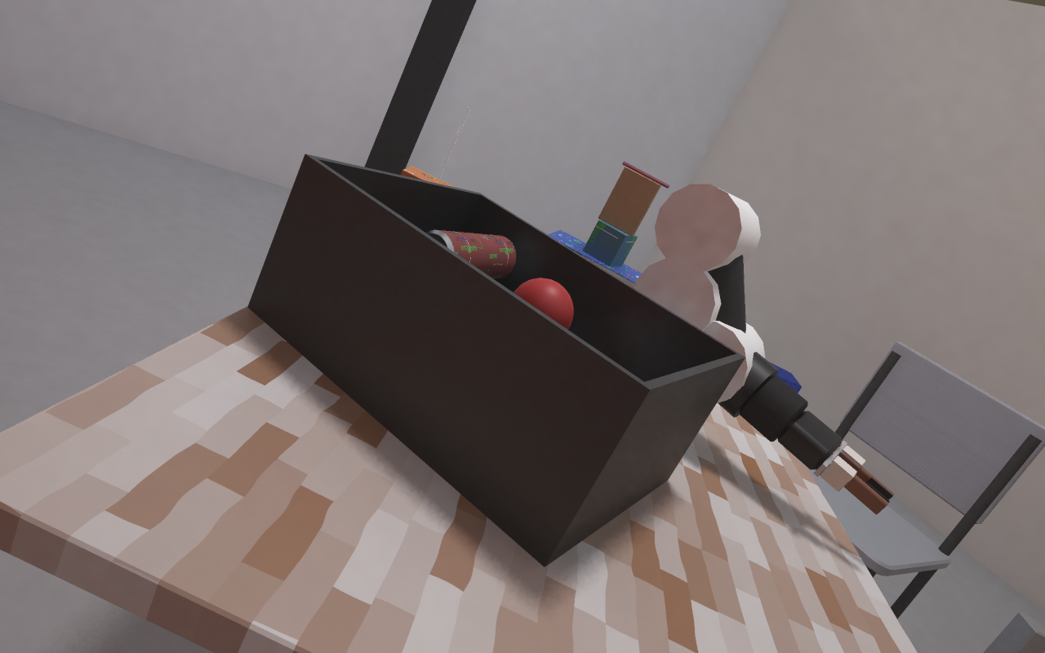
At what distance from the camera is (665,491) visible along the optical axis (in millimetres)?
784

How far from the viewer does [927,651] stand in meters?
2.30

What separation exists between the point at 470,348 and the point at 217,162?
3.32m

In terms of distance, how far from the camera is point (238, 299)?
2.29m

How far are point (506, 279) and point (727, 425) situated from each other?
453 mm

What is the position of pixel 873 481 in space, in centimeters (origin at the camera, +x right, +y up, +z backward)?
(42.3, -18.8, -85.0)

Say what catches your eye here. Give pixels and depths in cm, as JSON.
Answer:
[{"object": "box", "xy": [609, 244], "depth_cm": 110.8}]

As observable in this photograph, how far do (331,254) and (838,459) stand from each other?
63.0 centimetres

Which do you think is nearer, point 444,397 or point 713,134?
point 444,397

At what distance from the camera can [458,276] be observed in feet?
1.92

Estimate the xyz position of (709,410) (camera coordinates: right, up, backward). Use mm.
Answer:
(205, -92, -771)

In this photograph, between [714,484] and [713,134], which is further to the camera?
[713,134]

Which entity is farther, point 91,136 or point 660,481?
point 91,136

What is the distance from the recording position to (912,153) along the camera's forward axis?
3.97m

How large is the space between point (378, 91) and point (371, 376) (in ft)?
10.98

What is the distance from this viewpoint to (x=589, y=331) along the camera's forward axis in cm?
84.8

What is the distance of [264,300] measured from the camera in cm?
70.6

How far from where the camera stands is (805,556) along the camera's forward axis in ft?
2.63
